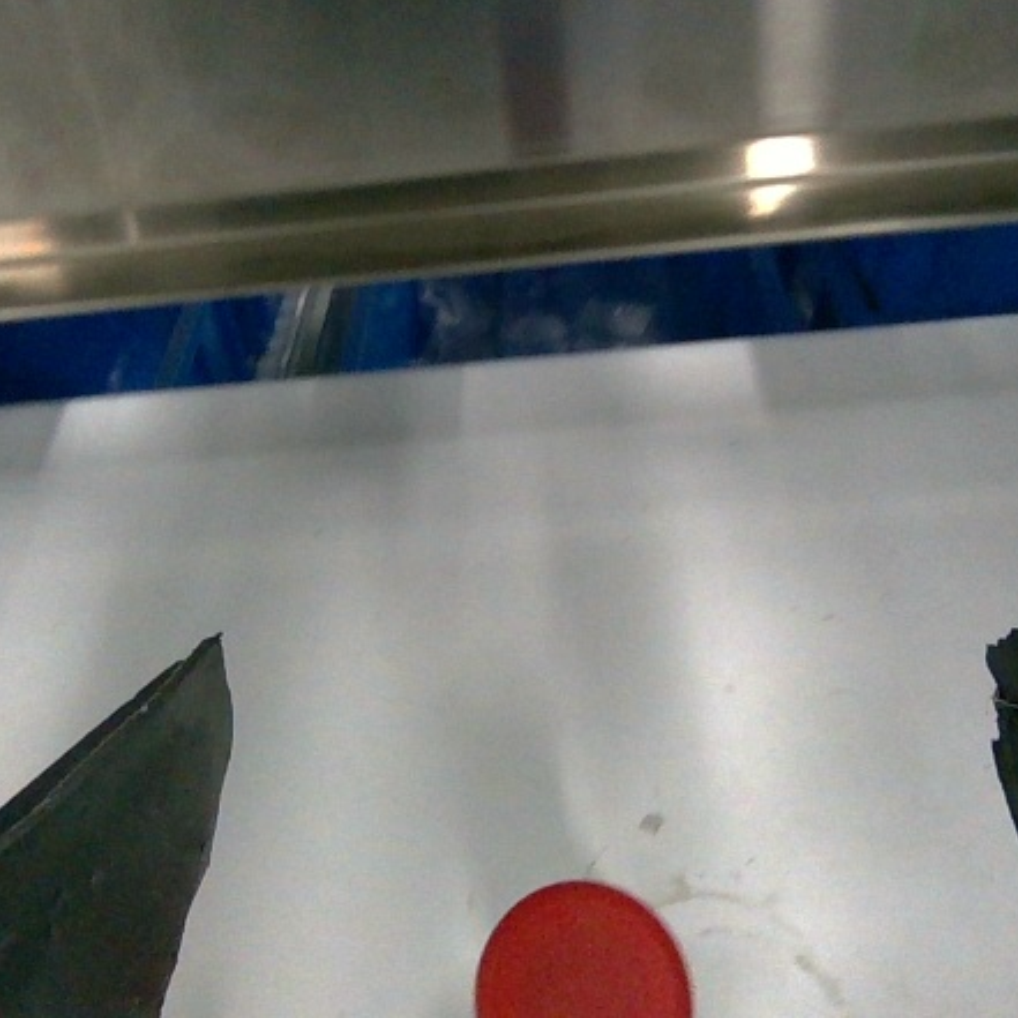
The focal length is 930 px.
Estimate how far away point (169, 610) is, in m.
0.31
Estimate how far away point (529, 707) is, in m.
0.27
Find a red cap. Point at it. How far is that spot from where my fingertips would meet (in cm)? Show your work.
Where the fingertips would meet: at (603, 694), depth: about 10.0 cm
Red cap: at (585, 956), depth: about 16.6 cm
Forward = object depth - fingertip depth = 16.6 - 10.0 = 6.6 cm
Right of the fingertips: about 0.2 cm
Down from the fingertips: about 6.2 cm
Distance = sqrt(forward^2 + right^2 + down^2) = sqrt(6.6^2 + 0.2^2 + 6.2^2) = 9.1 cm
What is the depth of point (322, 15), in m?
0.21
